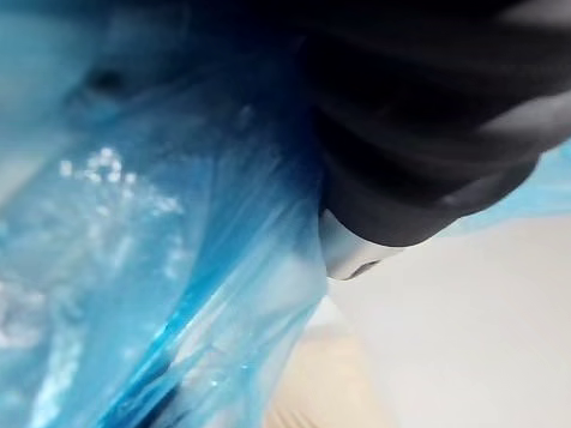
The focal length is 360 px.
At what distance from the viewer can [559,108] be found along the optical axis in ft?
0.24

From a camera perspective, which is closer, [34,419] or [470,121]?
[470,121]

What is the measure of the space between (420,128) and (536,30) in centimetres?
2.4

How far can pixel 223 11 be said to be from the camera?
0.09 metres

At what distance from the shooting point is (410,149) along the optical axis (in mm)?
80

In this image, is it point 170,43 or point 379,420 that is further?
point 379,420

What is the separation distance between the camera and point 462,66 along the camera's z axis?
62 millimetres

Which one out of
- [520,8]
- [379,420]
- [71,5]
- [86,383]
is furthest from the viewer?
[379,420]

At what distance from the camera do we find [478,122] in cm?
6.9

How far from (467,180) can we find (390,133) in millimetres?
30

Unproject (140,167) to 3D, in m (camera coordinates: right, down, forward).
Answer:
(-0.040, -0.013, 0.100)

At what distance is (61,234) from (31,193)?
1.4 cm

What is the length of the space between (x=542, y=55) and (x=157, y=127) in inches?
3.38

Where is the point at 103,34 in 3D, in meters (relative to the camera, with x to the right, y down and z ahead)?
(-0.045, -0.044, 0.088)

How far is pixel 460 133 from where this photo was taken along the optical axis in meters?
0.07

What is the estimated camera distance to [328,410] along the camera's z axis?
0.85 metres

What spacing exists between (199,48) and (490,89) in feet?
0.23

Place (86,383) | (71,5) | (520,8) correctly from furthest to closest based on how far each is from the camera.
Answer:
(86,383) > (71,5) > (520,8)

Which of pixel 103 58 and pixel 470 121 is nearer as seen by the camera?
pixel 470 121

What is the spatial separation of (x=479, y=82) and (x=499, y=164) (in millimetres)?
24

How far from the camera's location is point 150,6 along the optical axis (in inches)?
3.40

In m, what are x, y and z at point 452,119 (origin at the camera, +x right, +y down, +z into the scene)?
(0.032, -0.018, 0.070)

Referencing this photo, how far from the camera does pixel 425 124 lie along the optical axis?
0.07 meters
